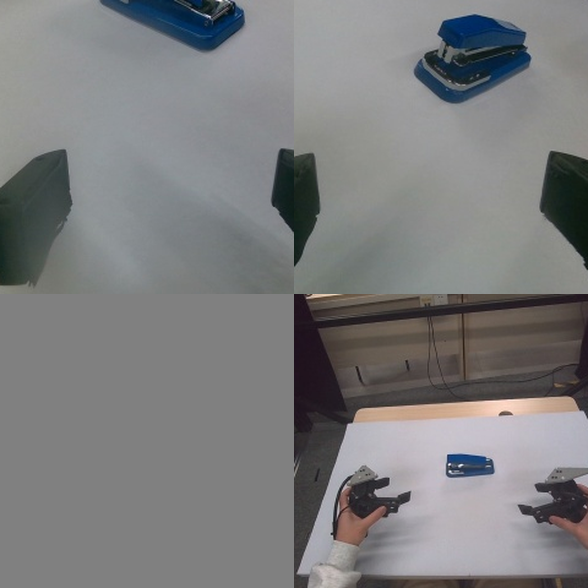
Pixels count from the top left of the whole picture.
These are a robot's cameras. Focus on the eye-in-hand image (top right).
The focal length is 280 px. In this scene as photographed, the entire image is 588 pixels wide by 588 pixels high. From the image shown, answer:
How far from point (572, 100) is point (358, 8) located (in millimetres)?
253

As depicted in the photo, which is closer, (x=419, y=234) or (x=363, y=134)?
(x=419, y=234)

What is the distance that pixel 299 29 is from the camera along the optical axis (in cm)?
25.3

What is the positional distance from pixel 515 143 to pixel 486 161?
0.04 m

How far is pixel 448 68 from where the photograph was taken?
247 mm

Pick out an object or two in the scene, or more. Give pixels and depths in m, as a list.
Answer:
- stapler (475,55): 0.255 m

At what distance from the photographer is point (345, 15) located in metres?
0.29

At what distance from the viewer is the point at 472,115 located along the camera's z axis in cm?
24.1

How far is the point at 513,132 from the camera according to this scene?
242 mm

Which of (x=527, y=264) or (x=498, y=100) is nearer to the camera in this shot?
(x=527, y=264)

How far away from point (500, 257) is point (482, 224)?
0.02 meters

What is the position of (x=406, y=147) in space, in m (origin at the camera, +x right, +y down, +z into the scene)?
(-0.025, 0.000, 0.197)

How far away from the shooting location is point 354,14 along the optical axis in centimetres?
29.8

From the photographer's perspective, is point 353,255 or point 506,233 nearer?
point 353,255

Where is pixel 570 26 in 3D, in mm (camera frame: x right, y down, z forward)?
(190, -179, 440)

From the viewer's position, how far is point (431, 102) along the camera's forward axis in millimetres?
237

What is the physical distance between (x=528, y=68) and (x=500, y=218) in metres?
0.20

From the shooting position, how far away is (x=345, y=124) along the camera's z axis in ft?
0.64
